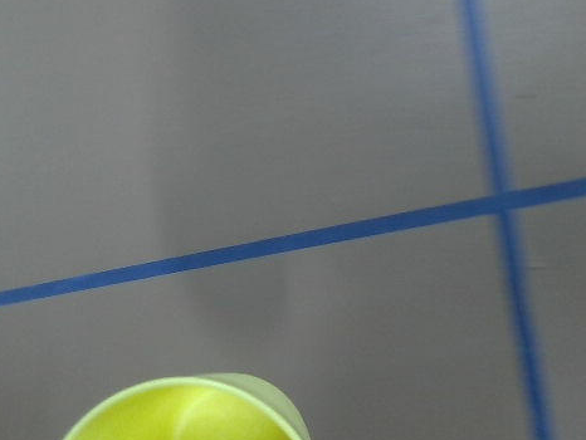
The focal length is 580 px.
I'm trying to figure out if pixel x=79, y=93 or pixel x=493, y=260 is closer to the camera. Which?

pixel x=493, y=260

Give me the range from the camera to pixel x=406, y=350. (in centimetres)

33 cm

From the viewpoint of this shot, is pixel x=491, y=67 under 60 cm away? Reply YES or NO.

YES

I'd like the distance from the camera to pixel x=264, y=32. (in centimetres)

38 cm

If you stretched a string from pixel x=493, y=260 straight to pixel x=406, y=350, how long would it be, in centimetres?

7 cm

